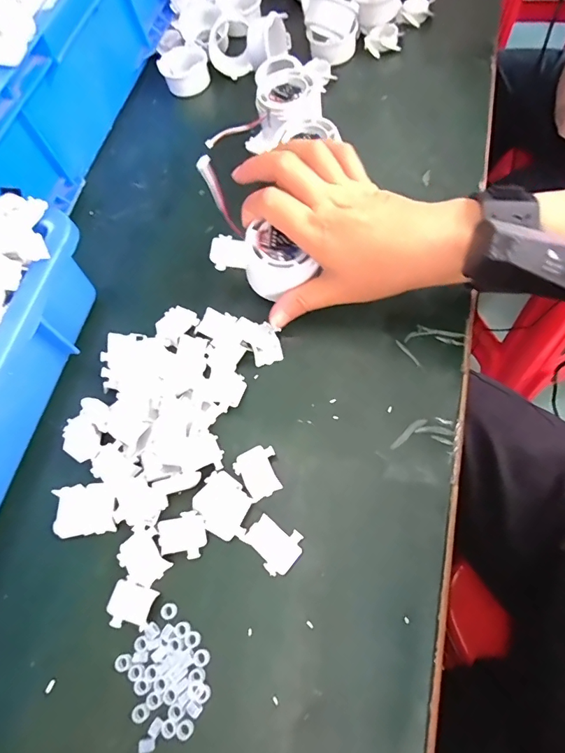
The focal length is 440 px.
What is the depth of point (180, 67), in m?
0.48
